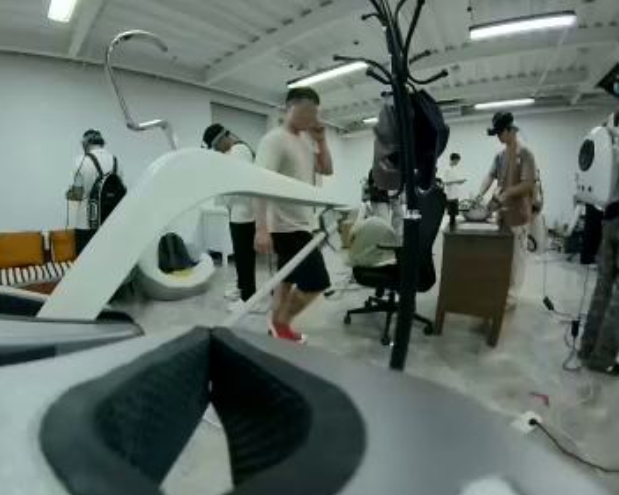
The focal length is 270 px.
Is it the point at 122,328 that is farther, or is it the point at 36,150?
the point at 36,150

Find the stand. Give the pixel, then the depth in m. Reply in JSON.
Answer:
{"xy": [408, 187], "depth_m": 0.810}

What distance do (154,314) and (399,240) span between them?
7.206 ft

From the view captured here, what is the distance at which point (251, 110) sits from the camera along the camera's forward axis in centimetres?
426.1

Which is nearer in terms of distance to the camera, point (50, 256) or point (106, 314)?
point (106, 314)

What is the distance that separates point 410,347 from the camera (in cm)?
196.5

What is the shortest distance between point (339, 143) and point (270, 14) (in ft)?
12.67

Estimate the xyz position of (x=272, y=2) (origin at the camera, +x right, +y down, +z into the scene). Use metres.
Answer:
(-0.178, -2.461, 2.053)

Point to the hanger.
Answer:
(159, 194)

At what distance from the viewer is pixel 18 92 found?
1.39 metres

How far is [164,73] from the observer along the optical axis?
105.96 inches

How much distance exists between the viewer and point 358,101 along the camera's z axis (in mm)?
5195

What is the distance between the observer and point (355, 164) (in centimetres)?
596.8

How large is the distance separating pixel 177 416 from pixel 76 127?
11.515ft

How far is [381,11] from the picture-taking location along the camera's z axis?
67.8 cm

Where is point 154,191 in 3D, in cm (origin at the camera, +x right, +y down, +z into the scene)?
(-9.0, -3.2, 13.6)

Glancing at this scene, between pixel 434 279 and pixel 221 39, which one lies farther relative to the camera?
pixel 221 39

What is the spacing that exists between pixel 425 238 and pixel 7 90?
14.159 feet

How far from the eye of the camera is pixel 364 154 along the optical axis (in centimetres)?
585.2
